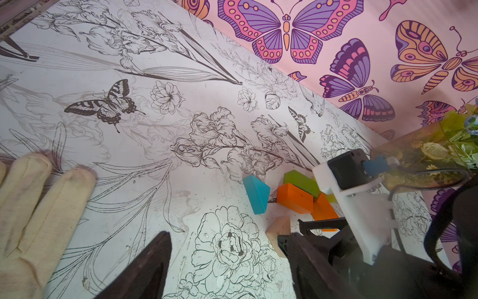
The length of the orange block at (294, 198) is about 70mm.
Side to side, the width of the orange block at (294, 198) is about 39mm.
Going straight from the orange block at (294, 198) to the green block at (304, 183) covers 45mm.
